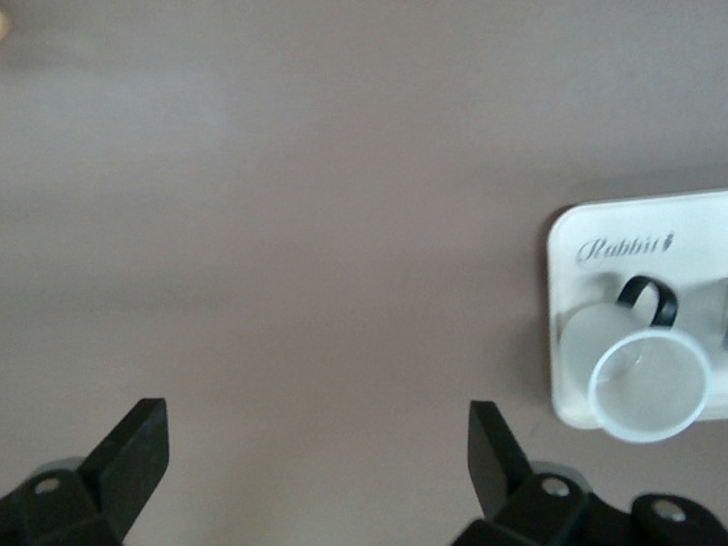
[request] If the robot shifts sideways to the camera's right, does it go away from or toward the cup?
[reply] toward
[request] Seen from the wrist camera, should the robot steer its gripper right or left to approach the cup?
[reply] right
